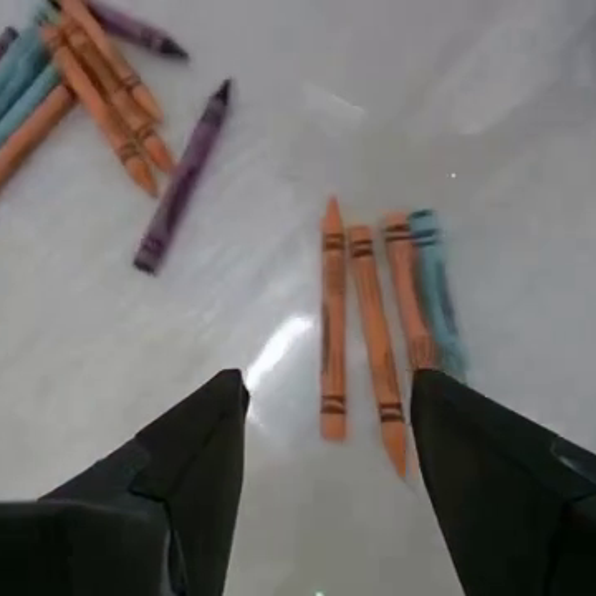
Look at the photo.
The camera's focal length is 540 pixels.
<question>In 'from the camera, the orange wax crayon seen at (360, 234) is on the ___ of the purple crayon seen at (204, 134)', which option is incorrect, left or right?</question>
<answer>left</answer>
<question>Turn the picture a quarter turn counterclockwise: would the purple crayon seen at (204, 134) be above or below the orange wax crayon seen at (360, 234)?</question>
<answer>below</answer>
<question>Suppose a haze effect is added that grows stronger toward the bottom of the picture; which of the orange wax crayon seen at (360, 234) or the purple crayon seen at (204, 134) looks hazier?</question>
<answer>the orange wax crayon</answer>
